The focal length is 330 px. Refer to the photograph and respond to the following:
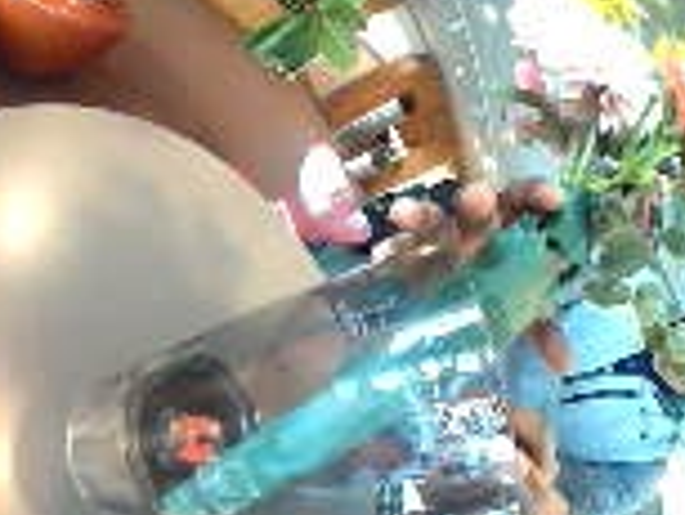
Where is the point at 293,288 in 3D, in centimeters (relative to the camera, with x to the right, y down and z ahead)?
(-8.2, 5.2, 57.1)

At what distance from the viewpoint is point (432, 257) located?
0.395 ft

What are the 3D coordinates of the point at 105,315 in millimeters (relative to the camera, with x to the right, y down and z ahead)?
(-187, 38, 221)

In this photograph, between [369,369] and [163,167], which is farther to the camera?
[163,167]

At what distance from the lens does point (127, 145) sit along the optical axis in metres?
0.346

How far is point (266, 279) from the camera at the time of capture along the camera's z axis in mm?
498

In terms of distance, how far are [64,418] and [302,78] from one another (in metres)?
7.427

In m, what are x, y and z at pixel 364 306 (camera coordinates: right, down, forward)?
(0.007, 0.015, 0.108)

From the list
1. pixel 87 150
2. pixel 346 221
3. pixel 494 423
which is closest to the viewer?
pixel 494 423

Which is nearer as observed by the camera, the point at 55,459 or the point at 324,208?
the point at 55,459

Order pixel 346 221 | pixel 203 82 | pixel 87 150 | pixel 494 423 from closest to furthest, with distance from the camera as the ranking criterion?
pixel 494 423 → pixel 87 150 → pixel 346 221 → pixel 203 82

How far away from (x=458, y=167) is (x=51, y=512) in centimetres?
679.3

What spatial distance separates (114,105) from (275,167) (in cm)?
168.8

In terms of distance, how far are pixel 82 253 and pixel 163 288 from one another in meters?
0.088

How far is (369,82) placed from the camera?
6.332 m

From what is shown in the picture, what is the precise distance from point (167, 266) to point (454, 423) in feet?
1.040

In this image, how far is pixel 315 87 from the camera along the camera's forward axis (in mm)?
6617

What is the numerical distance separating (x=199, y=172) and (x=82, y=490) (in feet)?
1.414

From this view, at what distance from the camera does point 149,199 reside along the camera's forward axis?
1.112 feet

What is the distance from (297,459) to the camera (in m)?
0.093

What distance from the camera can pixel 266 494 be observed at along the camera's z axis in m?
0.097

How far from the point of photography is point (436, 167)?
20.948 feet

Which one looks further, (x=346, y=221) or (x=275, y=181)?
(x=275, y=181)
